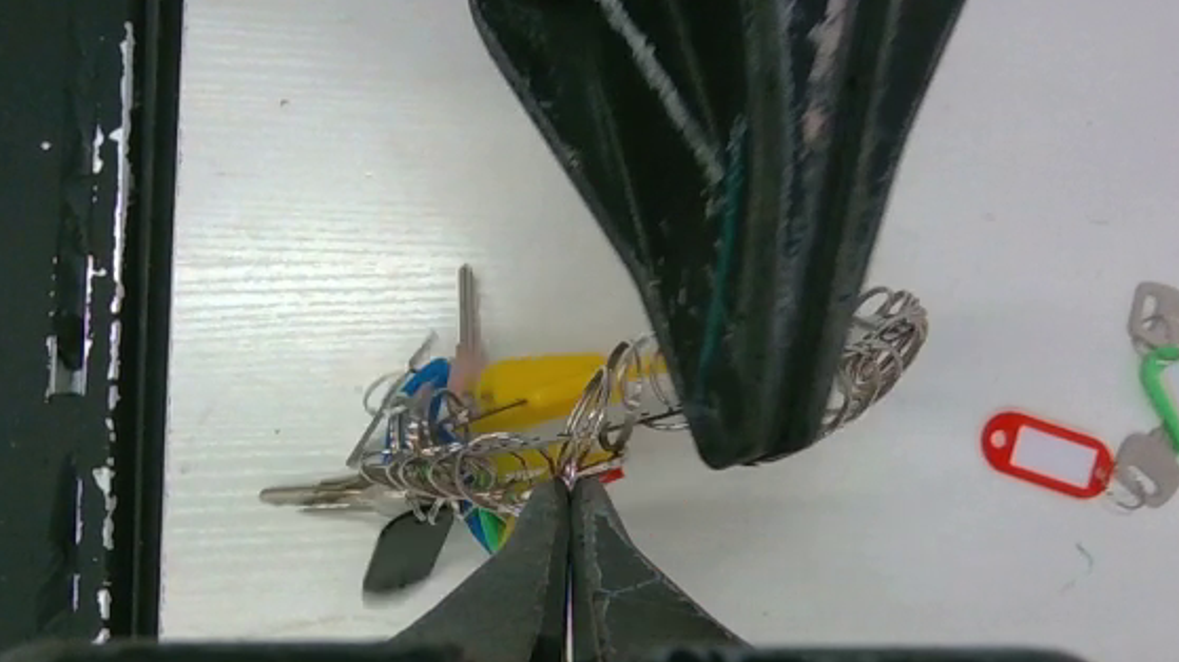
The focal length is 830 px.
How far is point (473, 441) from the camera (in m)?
0.231
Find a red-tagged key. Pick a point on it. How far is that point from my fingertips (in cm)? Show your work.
Where the fingertips would meet: at (571, 494), depth ≈ 14.9 cm
Red-tagged key: at (1061, 460), depth ≈ 28.4 cm
Forward = object depth − fingertip depth = 28.4 − 14.9 = 13.5 cm
Right of the fingertips ≈ 16.8 cm
Down from the fingertips ≈ 0.4 cm
Straight-line distance = √(forward² + right² + down²) = √(13.5² + 16.8² + 0.4²) = 21.6 cm
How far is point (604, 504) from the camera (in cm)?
12.9
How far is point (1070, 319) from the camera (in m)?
0.293
